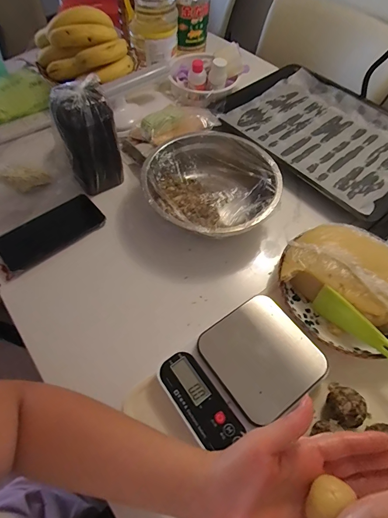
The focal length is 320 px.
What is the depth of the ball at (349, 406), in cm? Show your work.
Edge pixels: (322, 414), (369, 414)
Real size: about 5.5 cm
Size in the image = 369 - 322 = 47 px
Distance = focal length * real size / size in the image = 320 * 5.5 / 47 = 37.4 cm
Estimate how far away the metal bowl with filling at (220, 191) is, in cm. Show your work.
Edge pixels: (141, 184), (283, 184)
Real size: about 23.3 cm
Size in the image = 283 - 141 = 142 px
Distance = focal length * real size / size in the image = 320 * 23.3 / 142 = 52.5 cm
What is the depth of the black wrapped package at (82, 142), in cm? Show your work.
Edge pixels: (68, 82), (110, 189)
Real size: about 18.3 cm
Size in the image = sqrt((110 - 68)^2 + (189 - 82)^2) = 115 px
Distance = focal length * real size / size in the image = 320 * 18.3 / 115 = 50.9 cm
